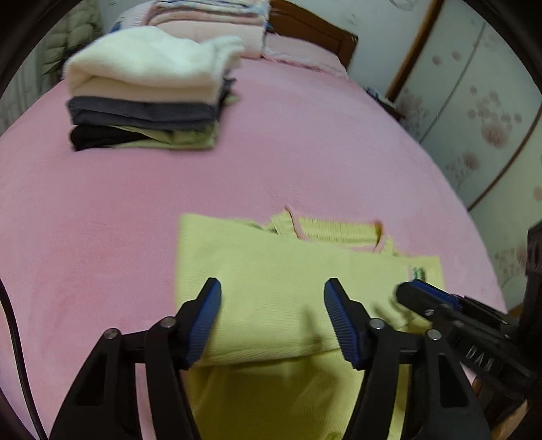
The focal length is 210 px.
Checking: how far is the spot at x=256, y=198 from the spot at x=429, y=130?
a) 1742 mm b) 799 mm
a

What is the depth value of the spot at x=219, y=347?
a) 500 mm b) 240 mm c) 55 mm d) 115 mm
d

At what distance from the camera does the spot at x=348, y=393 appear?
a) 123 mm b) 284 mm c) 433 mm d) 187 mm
a

